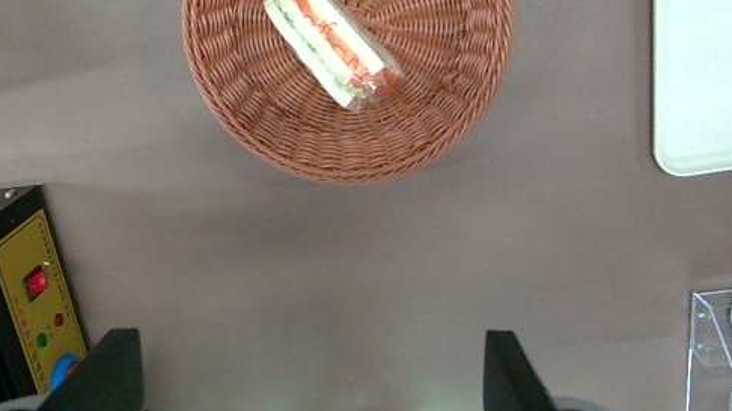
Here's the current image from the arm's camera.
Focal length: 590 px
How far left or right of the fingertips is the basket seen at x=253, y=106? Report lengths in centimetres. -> Left by 8.9 centimetres.
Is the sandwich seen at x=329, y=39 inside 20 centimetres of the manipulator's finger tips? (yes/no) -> No.
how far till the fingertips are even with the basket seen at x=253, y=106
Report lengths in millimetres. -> Approximately 414 millimetres.
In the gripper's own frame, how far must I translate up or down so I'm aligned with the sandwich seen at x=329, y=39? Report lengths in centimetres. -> Up by 9.0 centimetres.
